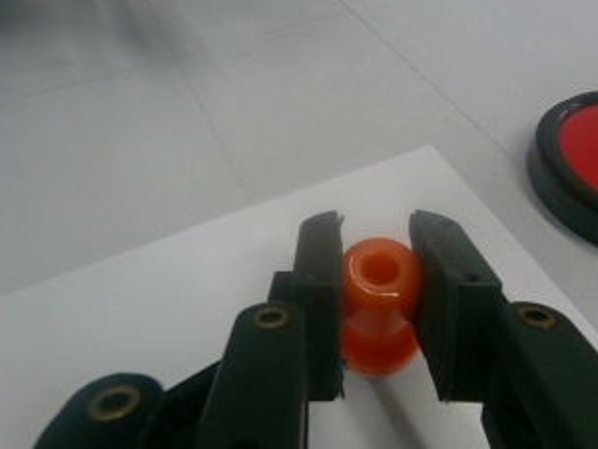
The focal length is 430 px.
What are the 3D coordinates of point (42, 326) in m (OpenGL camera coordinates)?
(-0.070, -0.028, -0.125)

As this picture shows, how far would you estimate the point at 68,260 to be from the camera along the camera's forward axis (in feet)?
0.45

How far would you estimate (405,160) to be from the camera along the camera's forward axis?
15.3 cm

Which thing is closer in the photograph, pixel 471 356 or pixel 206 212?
pixel 471 356

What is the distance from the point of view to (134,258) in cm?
13.6

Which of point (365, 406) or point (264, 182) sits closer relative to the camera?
point (365, 406)

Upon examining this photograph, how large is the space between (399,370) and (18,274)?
11.6 cm

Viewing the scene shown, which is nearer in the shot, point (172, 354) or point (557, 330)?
point (557, 330)

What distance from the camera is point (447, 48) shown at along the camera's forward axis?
0.643ft

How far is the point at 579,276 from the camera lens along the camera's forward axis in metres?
0.12

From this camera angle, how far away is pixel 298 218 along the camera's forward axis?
0.462 ft

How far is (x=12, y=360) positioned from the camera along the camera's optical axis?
0.392 ft

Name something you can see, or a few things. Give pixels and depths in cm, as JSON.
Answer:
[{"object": "paper sheet", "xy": [166, 286], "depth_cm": 12.9}, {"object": "orange stamp", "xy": [377, 306], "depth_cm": 8.7}]

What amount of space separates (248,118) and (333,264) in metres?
0.11

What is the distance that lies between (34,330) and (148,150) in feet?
0.24

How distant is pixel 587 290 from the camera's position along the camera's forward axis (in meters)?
0.12

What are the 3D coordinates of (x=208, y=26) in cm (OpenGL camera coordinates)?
(-4.4, 9.8, -21.9)

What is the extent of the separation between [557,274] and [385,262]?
2.54 inches
